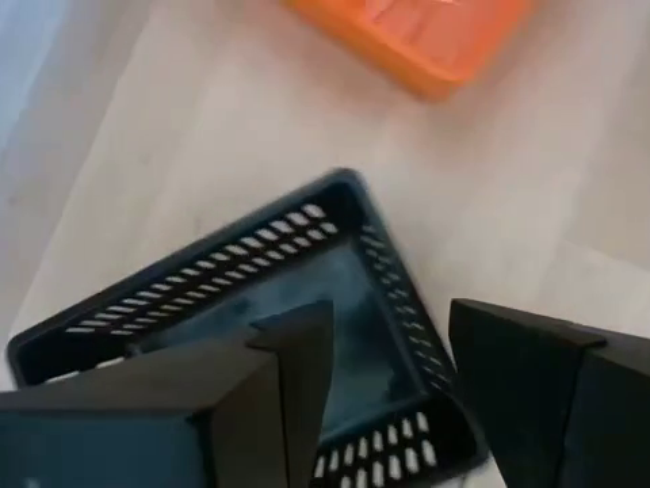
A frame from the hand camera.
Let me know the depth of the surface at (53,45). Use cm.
Roughly 23.1 centimetres
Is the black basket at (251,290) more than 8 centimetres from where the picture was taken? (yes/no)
Yes
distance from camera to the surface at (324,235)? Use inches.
Roughly 7.6 inches
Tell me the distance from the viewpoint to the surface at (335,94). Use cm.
Roughly 20.7 centimetres
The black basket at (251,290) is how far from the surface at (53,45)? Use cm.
Roughly 16.4 centimetres
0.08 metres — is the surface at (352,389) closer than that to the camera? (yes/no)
No
